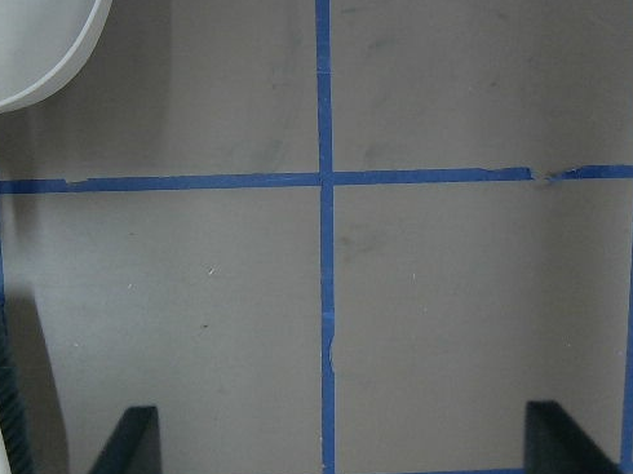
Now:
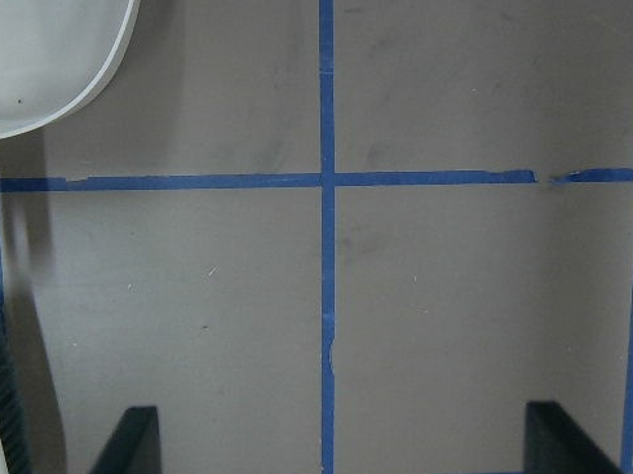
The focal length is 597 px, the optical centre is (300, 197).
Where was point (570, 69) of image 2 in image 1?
[565, 66]
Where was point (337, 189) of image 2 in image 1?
[336, 188]
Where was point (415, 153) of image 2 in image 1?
[412, 151]
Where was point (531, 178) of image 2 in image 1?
[528, 176]
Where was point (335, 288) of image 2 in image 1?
[334, 287]
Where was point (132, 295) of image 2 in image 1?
[132, 295]
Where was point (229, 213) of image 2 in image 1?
[228, 213]
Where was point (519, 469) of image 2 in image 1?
[520, 466]
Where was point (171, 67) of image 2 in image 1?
[169, 69]
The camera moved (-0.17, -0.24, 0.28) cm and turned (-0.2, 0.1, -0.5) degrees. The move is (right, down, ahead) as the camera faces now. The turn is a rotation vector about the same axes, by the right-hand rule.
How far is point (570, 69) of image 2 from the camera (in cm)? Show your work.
Match in image 1: (565, 66)
Lens distortion: small
With the camera's turn undone = (565, 66) rotated by (0.2, -0.1, 0.5) degrees = (565, 66)
Disparity in x = 565 - 570 = -5 px, too small to triangulate
Estimated depth ≈ 43.9 cm
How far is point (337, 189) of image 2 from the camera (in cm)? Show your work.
Match in image 1: (336, 188)
Lens distortion: small
With the camera's turn undone = (336, 188) rotated by (0.2, -0.1, 0.5) degrees = (335, 186)
Disparity in y = 186 - 189 = -3 px, too small to triangulate
Estimated depth ≈ 44.4 cm
